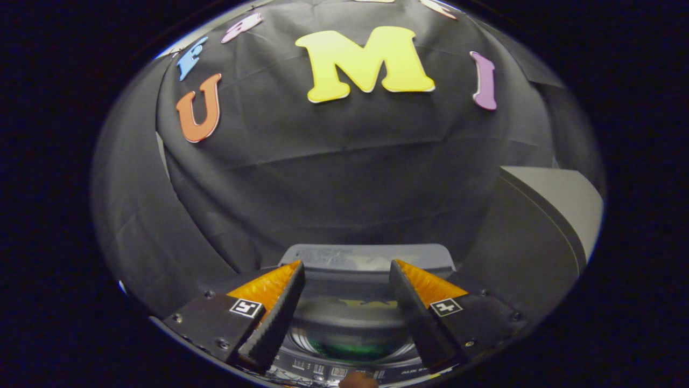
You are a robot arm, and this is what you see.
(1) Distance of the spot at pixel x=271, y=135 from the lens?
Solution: 52.4 cm
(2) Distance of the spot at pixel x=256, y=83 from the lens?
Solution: 43.6 cm
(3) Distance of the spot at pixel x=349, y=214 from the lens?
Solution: 62.6 cm
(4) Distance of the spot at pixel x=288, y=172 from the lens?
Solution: 58.1 cm
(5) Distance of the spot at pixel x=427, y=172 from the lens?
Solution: 53.3 cm
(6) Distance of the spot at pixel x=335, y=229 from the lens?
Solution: 66.1 cm
